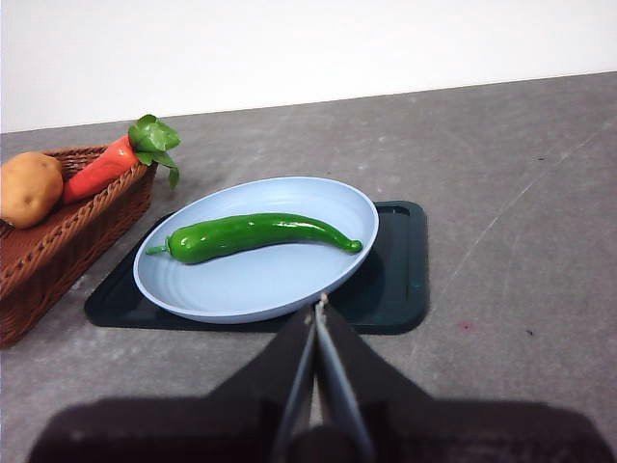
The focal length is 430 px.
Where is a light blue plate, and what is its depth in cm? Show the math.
Pixel: (255, 285)
Edges: (136, 281), (378, 220)
Apparent size = √((378 − 136)² + (281 − 220)²) = 250 px
Actual size ≈ 18.8 cm
Distance = focal length × actual size / apparent size = 430 × 18.8 / 250 = 32.3 cm
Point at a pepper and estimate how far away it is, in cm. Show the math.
Pixel: (202, 241)
Edges: (166, 241), (338, 231)
Apparent size = √((338 − 166)² + (241 − 231)²) = 172 px
Actual size ≈ 14.3 cm
Distance = focal length × actual size / apparent size = 430 × 14.3 / 172 = 35.8 cm
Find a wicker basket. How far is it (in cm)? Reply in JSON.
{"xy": [45, 256], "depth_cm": 32.3}
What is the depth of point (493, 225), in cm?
36.7
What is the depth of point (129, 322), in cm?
33.1
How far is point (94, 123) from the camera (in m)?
0.848
